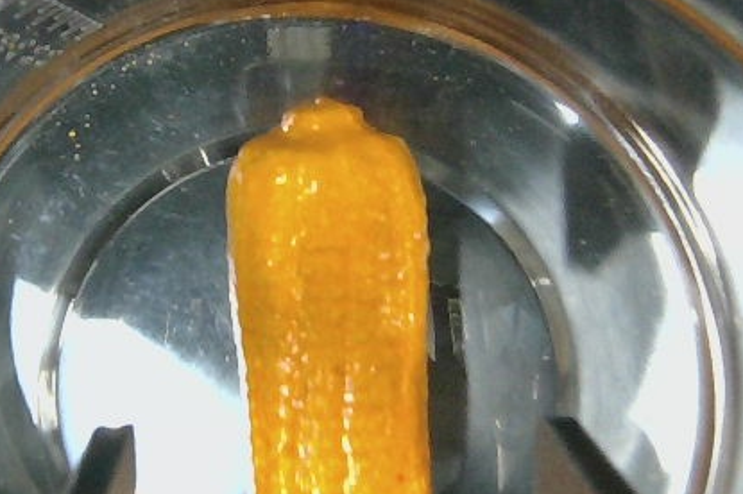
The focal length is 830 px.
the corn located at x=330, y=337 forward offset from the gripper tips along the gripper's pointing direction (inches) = 1.0
